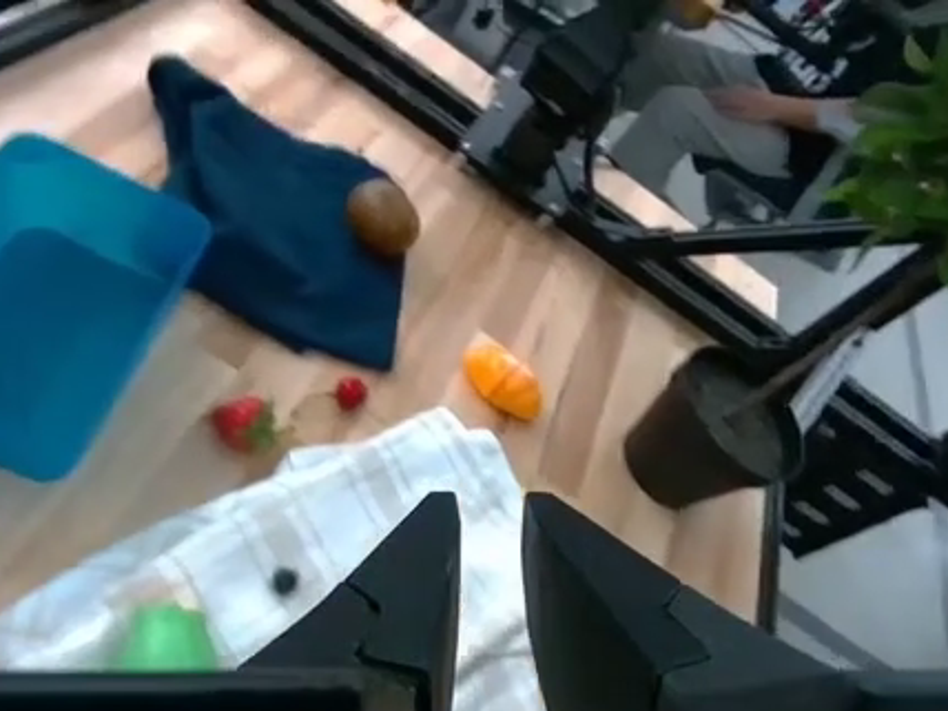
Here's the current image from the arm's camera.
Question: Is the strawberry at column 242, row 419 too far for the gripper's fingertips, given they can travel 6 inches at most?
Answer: yes

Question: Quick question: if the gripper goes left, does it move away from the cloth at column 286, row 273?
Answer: no

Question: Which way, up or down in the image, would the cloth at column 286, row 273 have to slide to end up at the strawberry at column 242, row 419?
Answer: down

